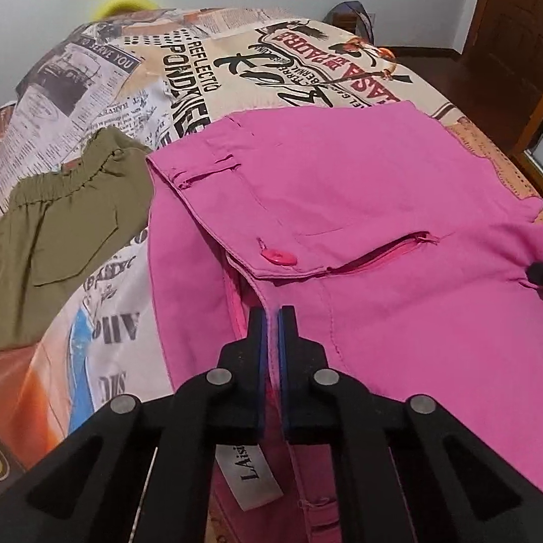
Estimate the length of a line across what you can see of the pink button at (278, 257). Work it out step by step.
True size ≈ 1.9 cm
Endpoints: (261, 254), (297, 261)
Size in the image = √((297 - 261)² + (261 - 254)²) = 37 px
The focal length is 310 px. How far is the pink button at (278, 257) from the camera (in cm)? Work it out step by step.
Depth = focal length · true size / size in the image = 310 · 1.9 / 37 = 15.9 cm
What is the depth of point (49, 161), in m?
0.345
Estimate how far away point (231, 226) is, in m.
0.173
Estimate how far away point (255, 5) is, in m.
1.127
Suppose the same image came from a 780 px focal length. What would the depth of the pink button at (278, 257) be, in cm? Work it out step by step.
Depth = focal length · true size / size in the image = 780 · 1.9 / 37 = 40.1 cm
